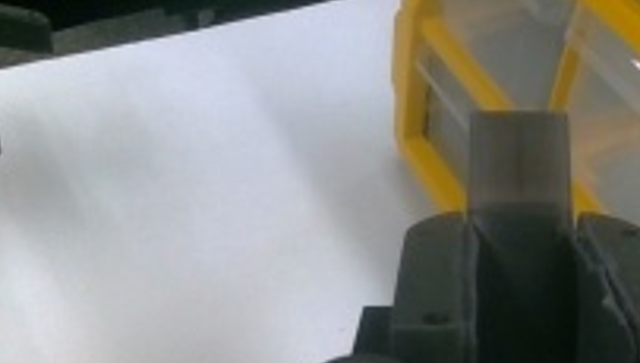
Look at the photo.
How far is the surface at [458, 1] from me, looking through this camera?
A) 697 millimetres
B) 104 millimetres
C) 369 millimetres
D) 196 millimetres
C
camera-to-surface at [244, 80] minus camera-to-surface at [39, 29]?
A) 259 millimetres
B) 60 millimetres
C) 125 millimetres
C
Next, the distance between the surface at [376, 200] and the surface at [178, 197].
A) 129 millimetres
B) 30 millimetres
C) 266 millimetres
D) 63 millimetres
A
